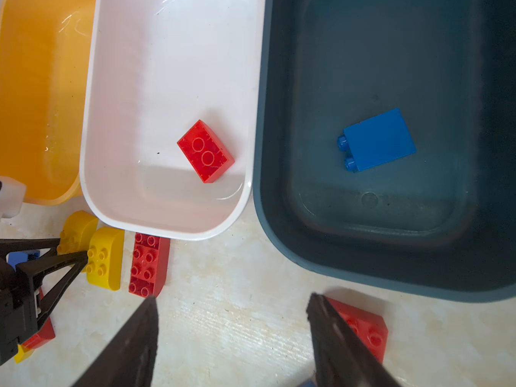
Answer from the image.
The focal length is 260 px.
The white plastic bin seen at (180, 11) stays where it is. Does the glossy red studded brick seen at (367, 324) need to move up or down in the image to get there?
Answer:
up
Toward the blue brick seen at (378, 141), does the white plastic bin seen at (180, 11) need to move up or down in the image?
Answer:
down
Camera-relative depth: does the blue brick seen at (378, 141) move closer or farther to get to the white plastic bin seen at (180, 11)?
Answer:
farther
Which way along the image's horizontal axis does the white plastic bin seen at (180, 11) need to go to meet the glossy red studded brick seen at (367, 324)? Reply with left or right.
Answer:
right
